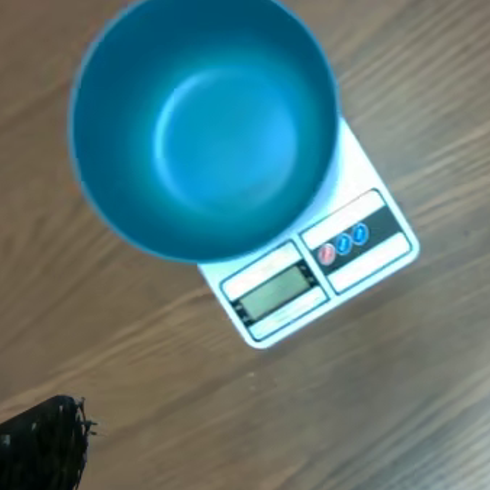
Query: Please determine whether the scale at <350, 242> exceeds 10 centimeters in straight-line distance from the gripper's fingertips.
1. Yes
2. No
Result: 1
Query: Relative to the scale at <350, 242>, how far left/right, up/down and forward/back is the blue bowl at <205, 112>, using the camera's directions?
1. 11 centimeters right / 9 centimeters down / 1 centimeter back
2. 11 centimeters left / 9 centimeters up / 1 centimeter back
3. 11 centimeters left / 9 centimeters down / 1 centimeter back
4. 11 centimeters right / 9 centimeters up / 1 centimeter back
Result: 2
